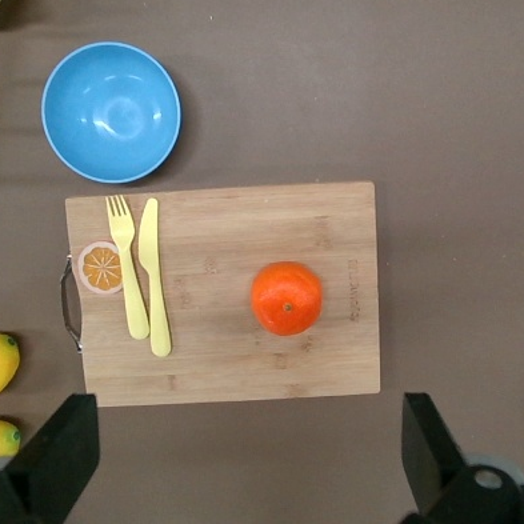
Horizontally, is the plate at x=112, y=114 on the left of the gripper?

Yes.

With respect to the gripper's fingertips, which is farther: the orange at x=284, y=290 or the cutting board at x=219, y=234?

The cutting board.

In screen terms, is the plate at x=112, y=114 up or down from the cutting board at x=219, y=234?

Up.

